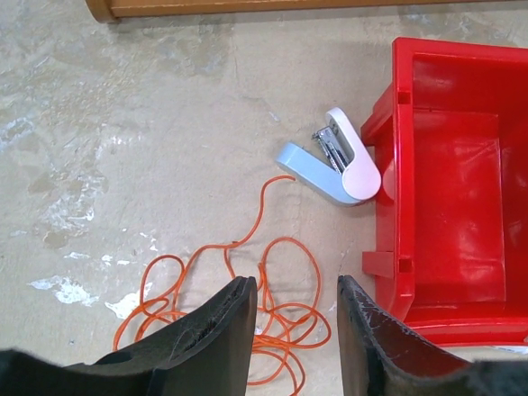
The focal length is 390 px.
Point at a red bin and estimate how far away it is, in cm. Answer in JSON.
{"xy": [483, 265], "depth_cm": 28.6}
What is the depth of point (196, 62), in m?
0.272
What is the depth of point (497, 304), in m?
0.275
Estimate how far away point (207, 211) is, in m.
0.264
